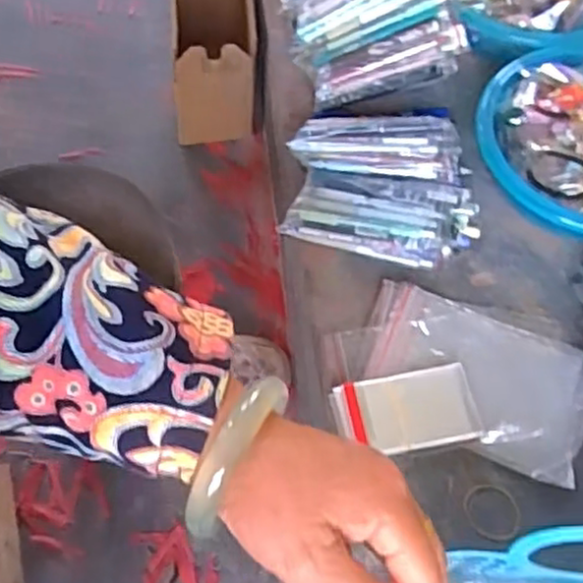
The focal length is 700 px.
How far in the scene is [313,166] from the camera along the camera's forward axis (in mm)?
716

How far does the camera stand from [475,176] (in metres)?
0.762

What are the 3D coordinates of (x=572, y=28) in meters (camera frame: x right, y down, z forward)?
(0.304, -0.291, 0.777)

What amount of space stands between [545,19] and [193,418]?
0.654 m

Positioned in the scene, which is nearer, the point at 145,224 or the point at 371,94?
the point at 145,224

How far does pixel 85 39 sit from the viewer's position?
3.494ft

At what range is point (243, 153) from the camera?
98.9 cm

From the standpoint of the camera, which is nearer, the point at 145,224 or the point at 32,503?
the point at 145,224

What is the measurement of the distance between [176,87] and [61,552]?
0.560 metres

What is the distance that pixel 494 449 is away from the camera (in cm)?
63.3

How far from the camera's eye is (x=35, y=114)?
1.032m

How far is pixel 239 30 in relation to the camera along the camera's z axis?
3.338 ft

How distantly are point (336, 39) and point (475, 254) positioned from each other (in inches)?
10.56

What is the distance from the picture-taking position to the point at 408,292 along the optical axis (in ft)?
2.251

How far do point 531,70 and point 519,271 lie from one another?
0.205 m

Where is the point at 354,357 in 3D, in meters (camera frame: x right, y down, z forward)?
(0.055, 0.058, 0.660)

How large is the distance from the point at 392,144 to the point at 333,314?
18.3 cm

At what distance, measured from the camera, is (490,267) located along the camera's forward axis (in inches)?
28.27

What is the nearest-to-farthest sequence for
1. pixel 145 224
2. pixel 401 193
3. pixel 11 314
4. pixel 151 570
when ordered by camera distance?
pixel 11 314 < pixel 145 224 < pixel 401 193 < pixel 151 570

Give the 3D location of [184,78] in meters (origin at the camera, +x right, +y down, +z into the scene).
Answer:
(-0.136, -0.270, 0.853)

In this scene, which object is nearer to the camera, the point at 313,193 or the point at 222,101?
the point at 313,193

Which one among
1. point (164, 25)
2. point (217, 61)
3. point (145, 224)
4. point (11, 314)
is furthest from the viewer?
point (164, 25)

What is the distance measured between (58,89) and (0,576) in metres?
0.685
